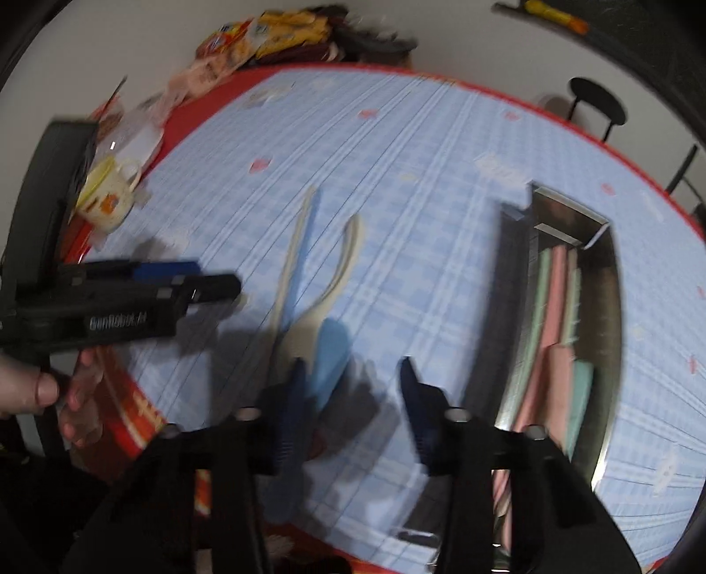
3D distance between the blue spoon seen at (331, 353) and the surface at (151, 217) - 310 millimetres
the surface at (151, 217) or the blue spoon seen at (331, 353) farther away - The surface at (151, 217)
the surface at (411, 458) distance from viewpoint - 145 millimetres
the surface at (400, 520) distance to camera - 126 millimetres
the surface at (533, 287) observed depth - 143 millimetres
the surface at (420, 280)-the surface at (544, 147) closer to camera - The surface at (420, 280)
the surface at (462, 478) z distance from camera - 51 millimetres
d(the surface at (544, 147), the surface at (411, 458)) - 396 millimetres
